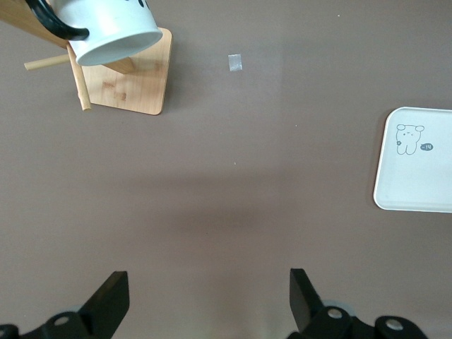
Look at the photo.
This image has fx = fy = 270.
<question>Per the end effector's camera, does it need to go up or down to point at the black loop handle?</question>
<answer>up</answer>
<question>Looking at the image, is the black loop handle situated on the gripper's left or right?</question>
<answer>left</answer>
<question>Along the line the hand is pointing, how far ahead of the fingertips does the cup lie? Answer in cm.</question>
<answer>10.2</answer>
<question>With 4cm more along my pointing direction, would I still be short of the black loop handle?</question>
<answer>Yes.</answer>
<question>How far left/right must the TCP travel to sit in line with the cup? Answer in cm. Positive means right.</question>
<answer>-10.2</answer>
<question>In the tool frame, where vertically is the cup compared with the gripper's line of pointing? Answer in cm. Positive means down.</question>
<answer>-18.4</answer>
